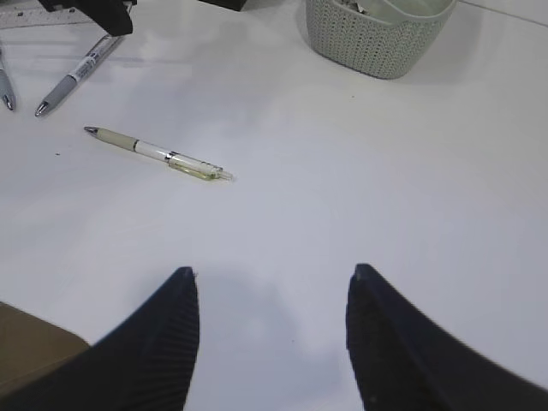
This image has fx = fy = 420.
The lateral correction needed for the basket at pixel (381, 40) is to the right.
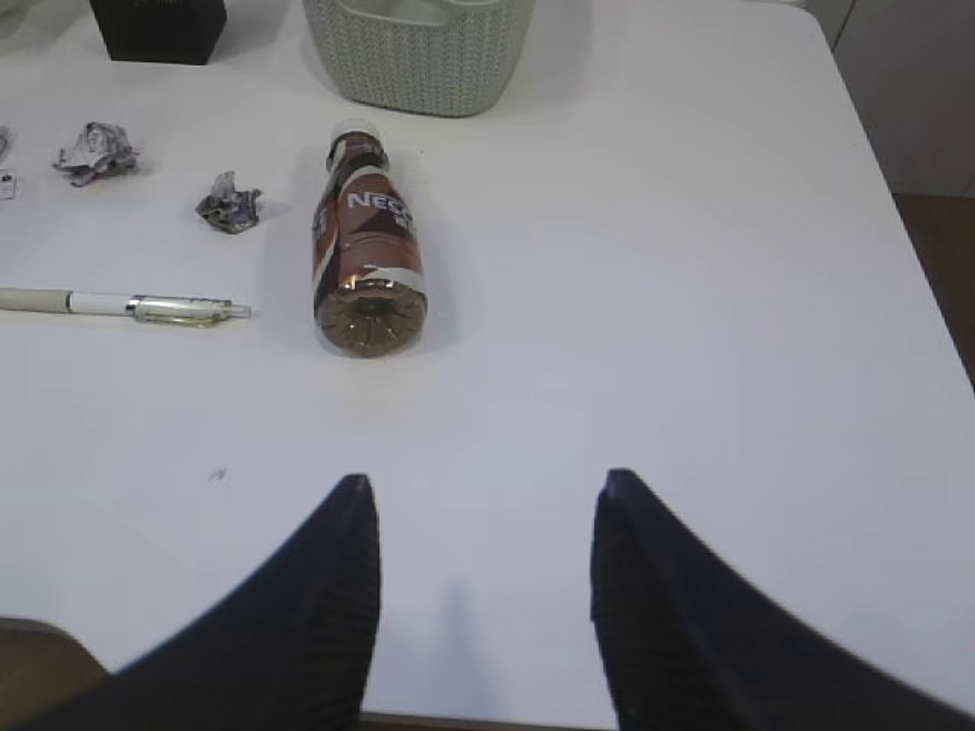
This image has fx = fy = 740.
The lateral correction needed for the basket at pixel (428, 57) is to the left.
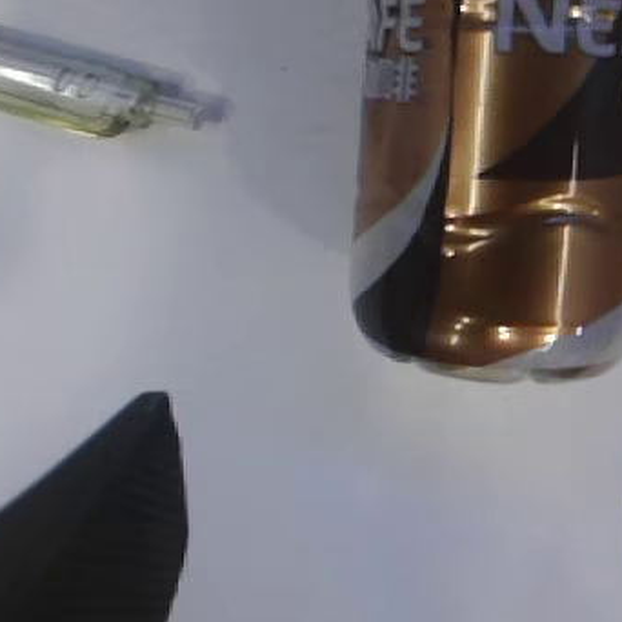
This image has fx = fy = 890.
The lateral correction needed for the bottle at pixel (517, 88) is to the right.
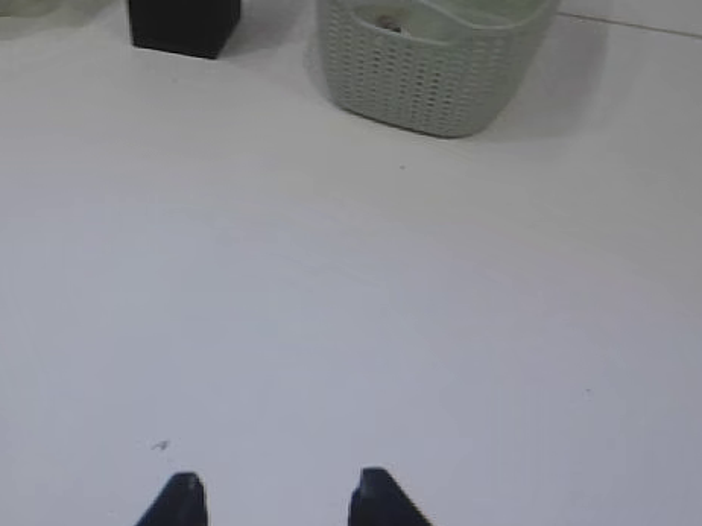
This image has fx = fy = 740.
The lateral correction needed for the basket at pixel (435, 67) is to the right.
